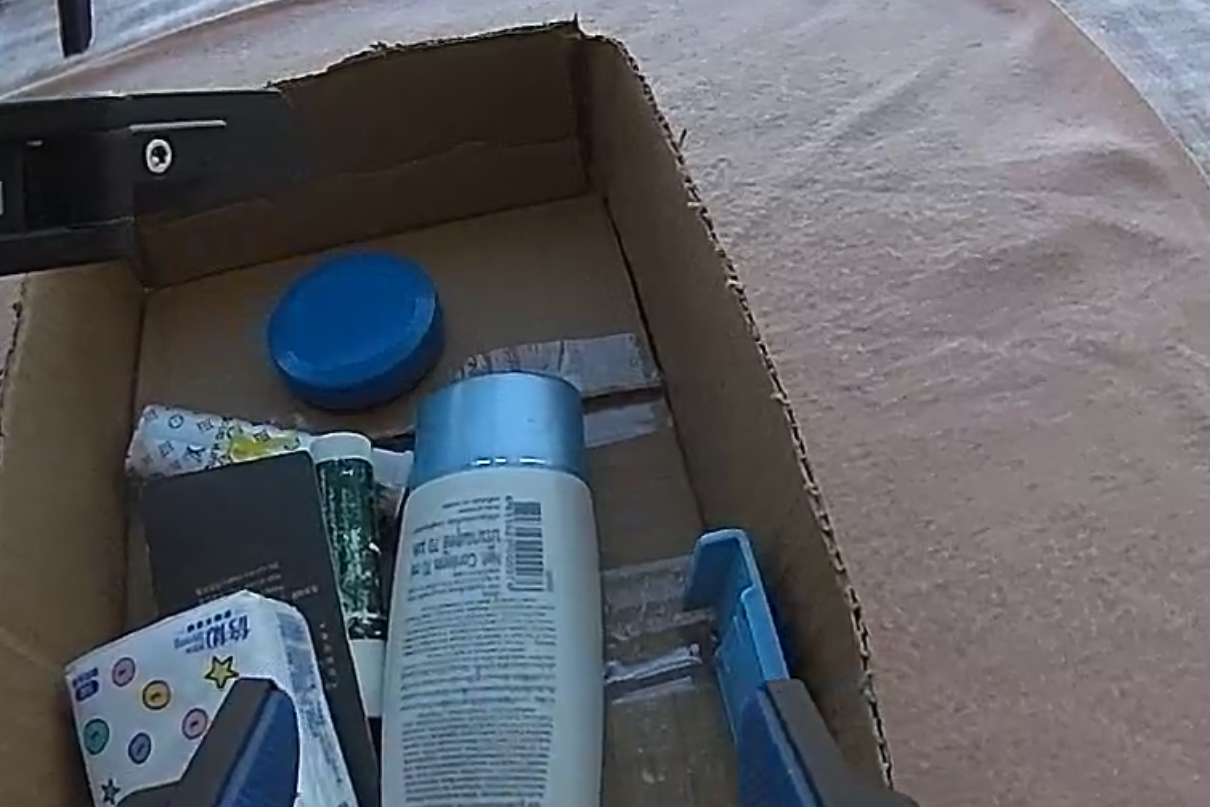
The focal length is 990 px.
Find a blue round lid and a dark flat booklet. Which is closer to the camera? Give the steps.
Blue round lid: pixel (360, 334), depth ≈ 26.7 cm
Dark flat booklet: pixel (235, 530), depth ≈ 23.4 cm
Depths: 23.4 < 26.7
Answer: dark flat booklet
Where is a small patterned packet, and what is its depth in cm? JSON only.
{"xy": [201, 440], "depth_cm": 25.8}
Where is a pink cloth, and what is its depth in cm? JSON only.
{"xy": [1069, 328], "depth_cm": 26.6}
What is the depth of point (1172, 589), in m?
0.22
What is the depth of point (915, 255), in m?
0.29
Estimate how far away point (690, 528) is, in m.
0.24
